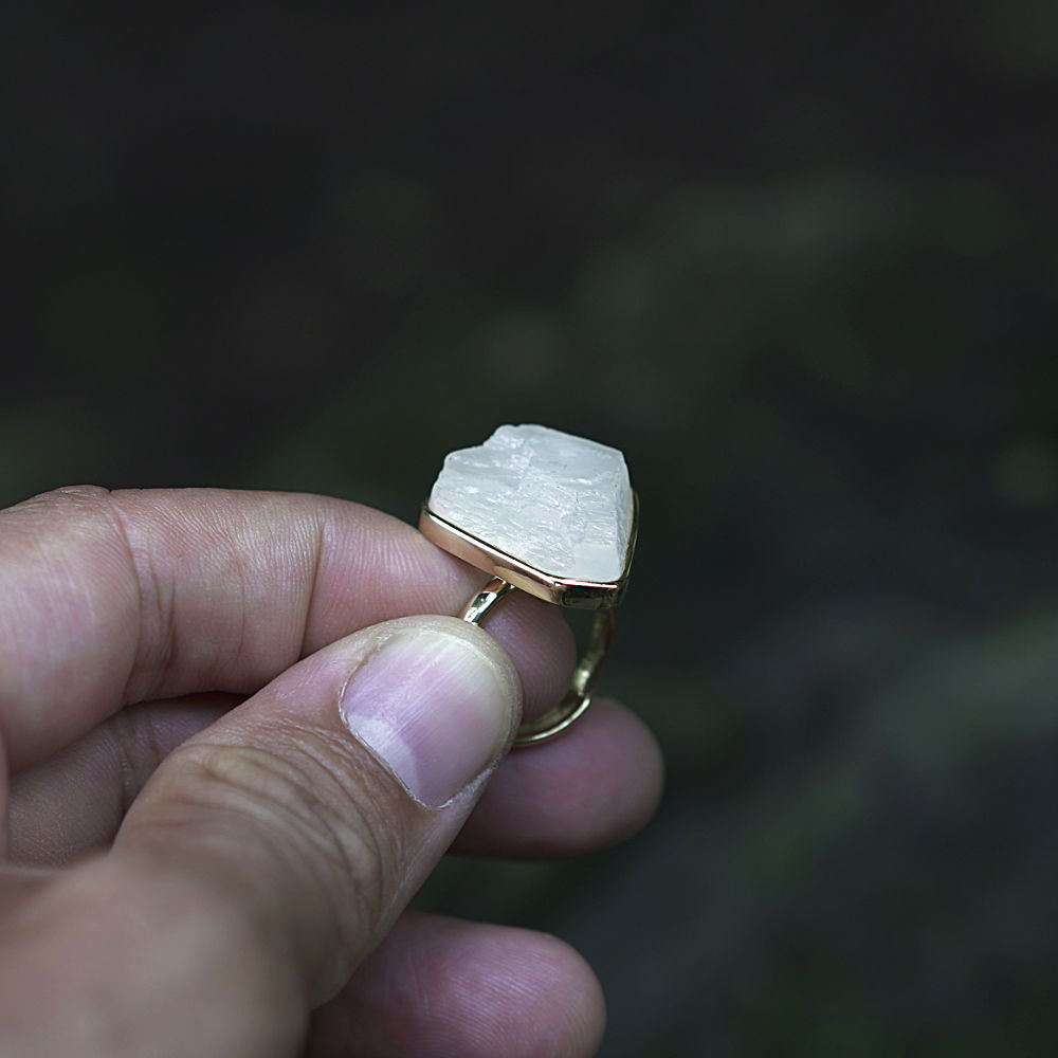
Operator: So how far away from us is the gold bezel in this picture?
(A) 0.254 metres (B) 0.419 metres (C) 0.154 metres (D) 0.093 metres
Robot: C
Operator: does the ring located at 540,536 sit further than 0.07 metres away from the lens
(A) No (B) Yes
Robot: B
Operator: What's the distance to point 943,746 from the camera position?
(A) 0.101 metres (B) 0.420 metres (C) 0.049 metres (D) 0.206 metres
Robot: D
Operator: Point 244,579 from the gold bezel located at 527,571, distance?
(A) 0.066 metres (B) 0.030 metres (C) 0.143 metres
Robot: B
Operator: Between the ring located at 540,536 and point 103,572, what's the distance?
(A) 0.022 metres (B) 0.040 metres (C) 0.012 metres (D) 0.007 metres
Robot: B
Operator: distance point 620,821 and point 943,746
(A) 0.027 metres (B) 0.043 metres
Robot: B
